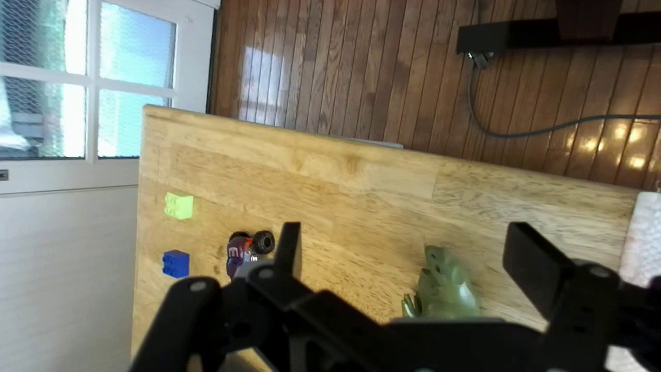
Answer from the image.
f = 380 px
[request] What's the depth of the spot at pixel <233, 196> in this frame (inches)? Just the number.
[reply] 18.9
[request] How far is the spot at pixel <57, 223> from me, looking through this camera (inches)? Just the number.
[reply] 56.6
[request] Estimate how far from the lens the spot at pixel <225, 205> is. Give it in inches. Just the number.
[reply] 19.3
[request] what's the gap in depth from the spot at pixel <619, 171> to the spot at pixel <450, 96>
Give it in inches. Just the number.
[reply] 8.7
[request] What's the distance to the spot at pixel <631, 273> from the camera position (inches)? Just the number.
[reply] 10.4
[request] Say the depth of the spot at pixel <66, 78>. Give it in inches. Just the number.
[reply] 53.3
